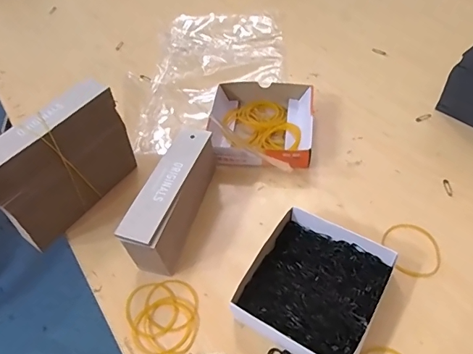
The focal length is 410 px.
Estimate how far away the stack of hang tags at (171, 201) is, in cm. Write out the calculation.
Edges: (195, 128), (140, 269)
Real span ~ 13.6 cm
Apparent span = sqrt((195 - 140)**2 + (269 - 128)**2) = 151 px
Distance = focal length * real span / apparent span = 410 * 13.6 / 151 = 36.9 cm
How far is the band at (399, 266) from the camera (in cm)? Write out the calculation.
Edges: (381, 244), (437, 244)
Real span ~ 4.9 cm
Apparent span = 437 - 381 = 56 px
Distance = focal length * real span / apparent span = 410 * 4.9 / 56 = 35.9 cm
